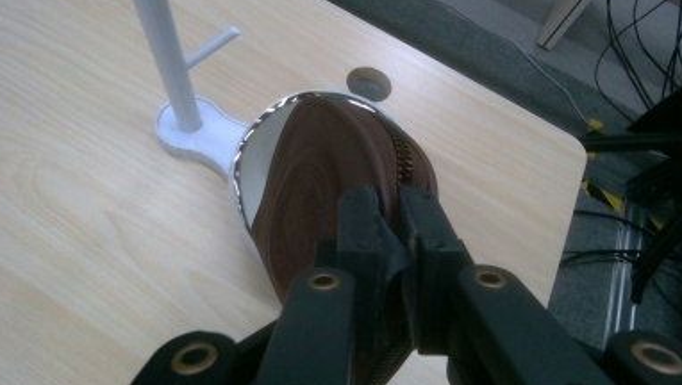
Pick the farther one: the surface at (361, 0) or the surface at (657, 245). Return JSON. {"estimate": "surface at (361, 0)"}
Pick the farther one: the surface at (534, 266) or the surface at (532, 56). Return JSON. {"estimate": "surface at (532, 56)"}
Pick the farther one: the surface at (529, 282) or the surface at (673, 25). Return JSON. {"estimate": "surface at (673, 25)"}
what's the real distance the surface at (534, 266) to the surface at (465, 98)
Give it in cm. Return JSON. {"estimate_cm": 20}
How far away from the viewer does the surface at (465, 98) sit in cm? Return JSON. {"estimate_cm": 44}
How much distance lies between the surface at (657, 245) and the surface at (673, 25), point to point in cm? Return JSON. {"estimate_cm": 141}
